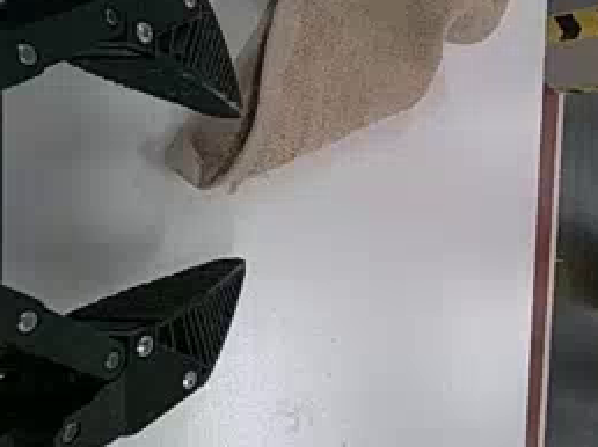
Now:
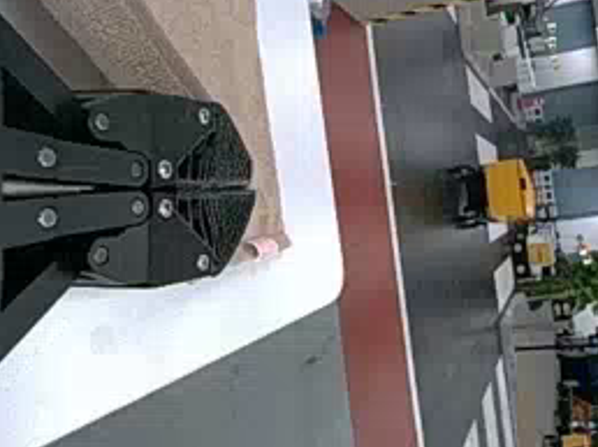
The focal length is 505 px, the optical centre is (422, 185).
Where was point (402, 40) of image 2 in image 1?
[592, 110]
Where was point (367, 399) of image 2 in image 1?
out of view
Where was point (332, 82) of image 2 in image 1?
hidden
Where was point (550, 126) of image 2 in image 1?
out of view
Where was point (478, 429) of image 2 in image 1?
out of view
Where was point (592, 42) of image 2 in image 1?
out of view
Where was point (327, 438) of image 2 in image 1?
out of view
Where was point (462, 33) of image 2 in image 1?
out of view
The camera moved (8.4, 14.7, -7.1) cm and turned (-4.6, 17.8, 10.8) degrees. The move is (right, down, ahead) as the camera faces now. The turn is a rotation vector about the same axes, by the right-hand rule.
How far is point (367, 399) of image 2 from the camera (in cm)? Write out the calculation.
Same point in image 1: out of view, so can't triangulate
Depth ≈ 248.8 cm
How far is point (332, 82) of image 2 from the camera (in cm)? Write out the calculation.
Same point in image 1: hidden, so can't triangulate
Depth ≈ 260.2 cm
